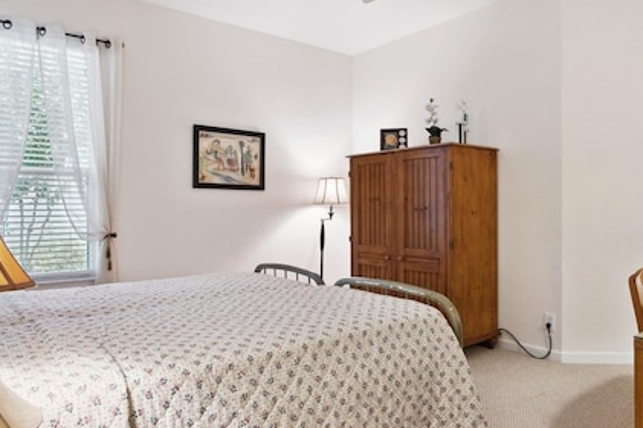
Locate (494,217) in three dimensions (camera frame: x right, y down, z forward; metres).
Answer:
(1.43, 0.03, 3.89)

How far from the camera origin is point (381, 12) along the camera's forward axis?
4066 millimetres

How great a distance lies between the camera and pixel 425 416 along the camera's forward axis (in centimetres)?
207

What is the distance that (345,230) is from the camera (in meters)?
5.14

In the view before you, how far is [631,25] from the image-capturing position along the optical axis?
134 inches

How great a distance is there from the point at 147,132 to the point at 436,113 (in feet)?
8.19

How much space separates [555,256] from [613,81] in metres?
1.36

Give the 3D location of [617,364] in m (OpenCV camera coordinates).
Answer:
(2.17, 1.10, 3.40)

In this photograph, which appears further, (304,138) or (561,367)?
(304,138)

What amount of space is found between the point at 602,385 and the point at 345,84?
144 inches

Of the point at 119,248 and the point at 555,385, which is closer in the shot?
the point at 555,385

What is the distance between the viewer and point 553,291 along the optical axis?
355cm

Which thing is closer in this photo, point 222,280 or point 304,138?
point 222,280

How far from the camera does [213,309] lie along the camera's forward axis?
223 cm

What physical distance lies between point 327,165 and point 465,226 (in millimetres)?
1831

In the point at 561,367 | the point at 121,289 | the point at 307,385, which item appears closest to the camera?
the point at 307,385

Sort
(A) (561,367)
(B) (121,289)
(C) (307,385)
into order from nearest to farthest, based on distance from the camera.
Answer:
(C) (307,385), (B) (121,289), (A) (561,367)

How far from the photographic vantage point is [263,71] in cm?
452

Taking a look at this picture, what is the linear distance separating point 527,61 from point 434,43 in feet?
3.18

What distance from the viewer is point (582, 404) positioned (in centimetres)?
274

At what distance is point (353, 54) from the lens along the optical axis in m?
5.16

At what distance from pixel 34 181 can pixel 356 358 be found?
8.94 feet

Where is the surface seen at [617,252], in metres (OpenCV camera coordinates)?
(2.20, 0.29, 3.43)
